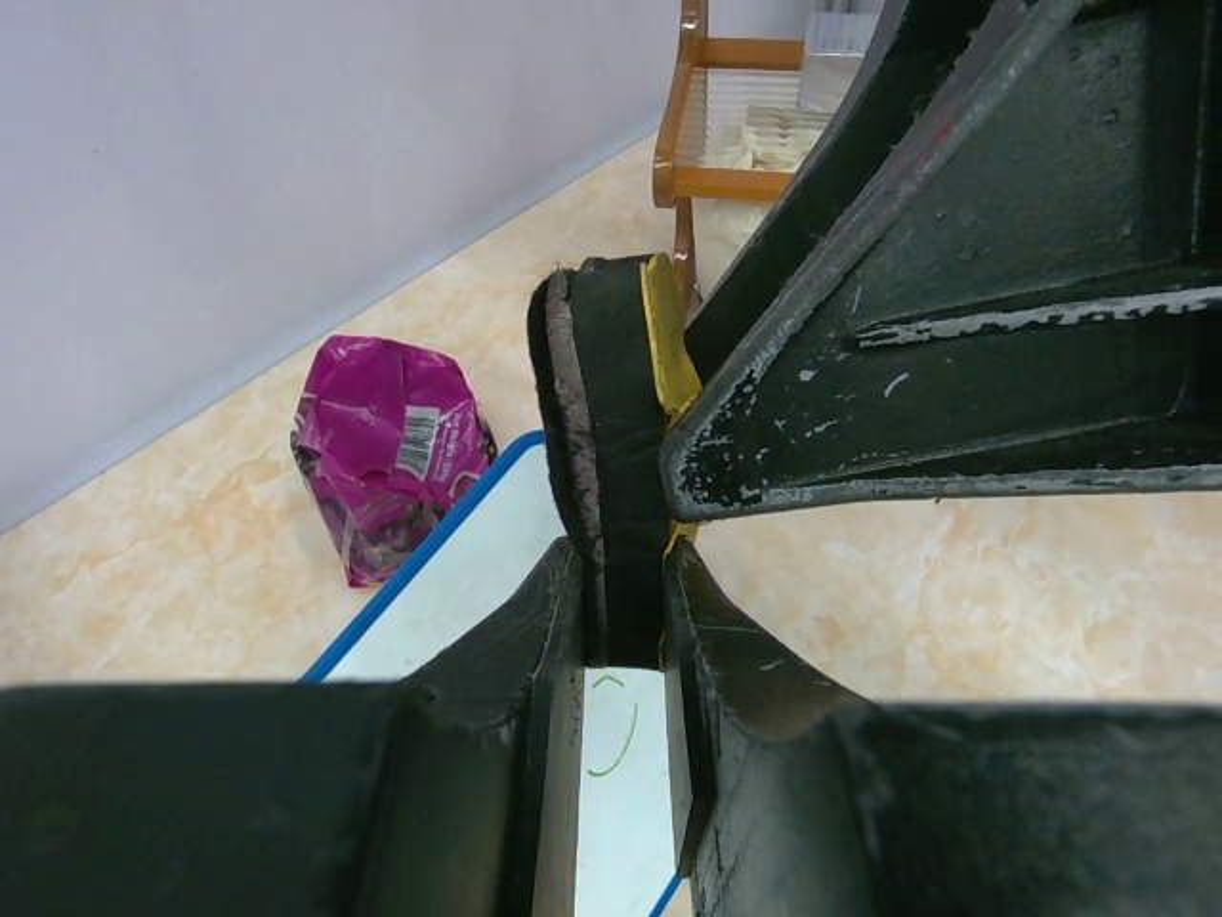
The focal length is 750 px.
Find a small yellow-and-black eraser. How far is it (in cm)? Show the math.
Position in the image: (615, 409)
Edge pixels: (596, 259), (660, 640)
Span in the image = √((660 - 596)² + (640 - 259)²) = 386 px
True span ≈ 6.4 cm
Depth = focal length · true span / span in the image = 750 · 6.4 / 386 = 12.4 cm
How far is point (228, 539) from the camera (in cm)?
50.4
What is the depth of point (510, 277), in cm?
60.9
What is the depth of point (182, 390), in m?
0.561
